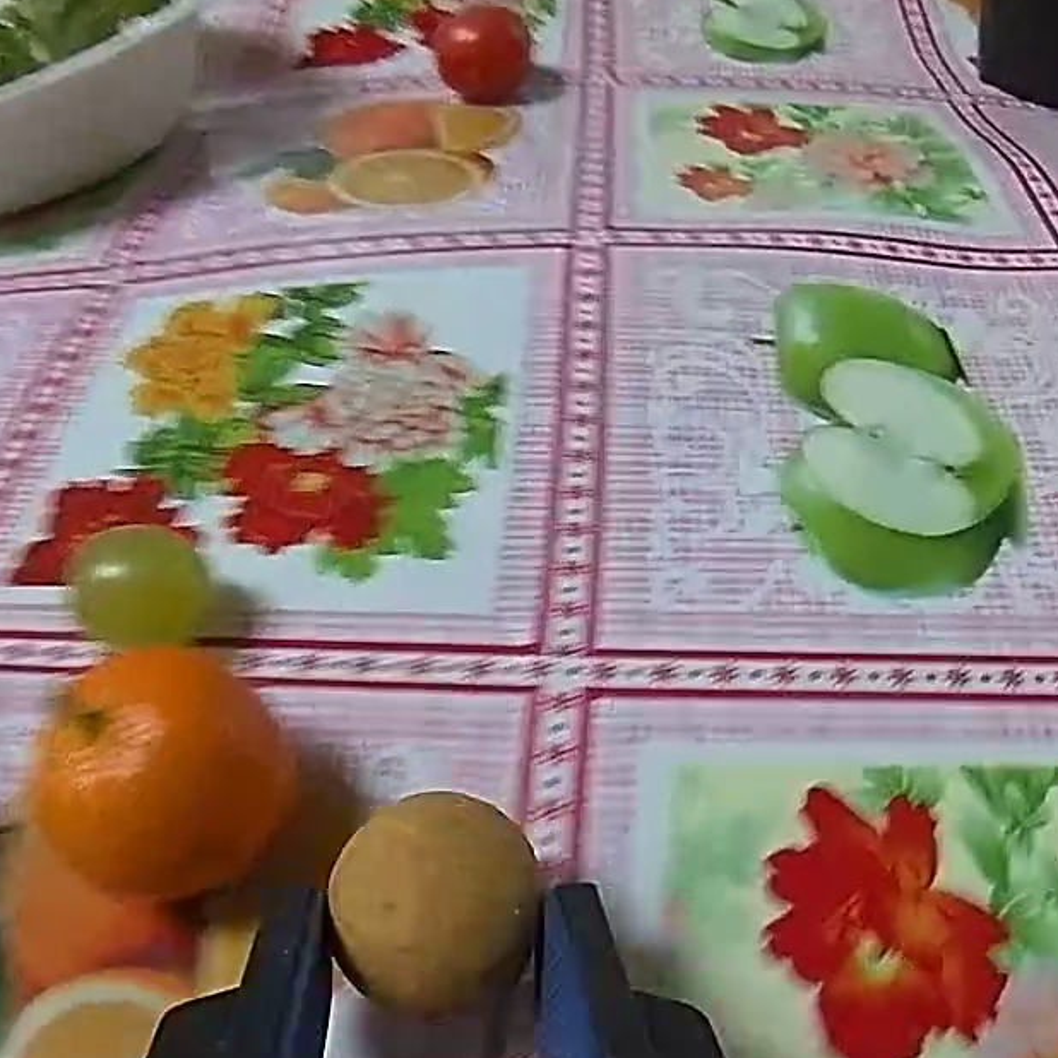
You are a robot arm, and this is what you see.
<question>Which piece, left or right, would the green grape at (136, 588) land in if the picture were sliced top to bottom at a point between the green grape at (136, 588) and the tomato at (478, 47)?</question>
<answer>left</answer>
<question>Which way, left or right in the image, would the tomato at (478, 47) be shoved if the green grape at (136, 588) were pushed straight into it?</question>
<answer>right</answer>
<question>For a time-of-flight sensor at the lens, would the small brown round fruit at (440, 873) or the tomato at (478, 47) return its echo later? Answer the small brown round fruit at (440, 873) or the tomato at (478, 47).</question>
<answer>the tomato</answer>
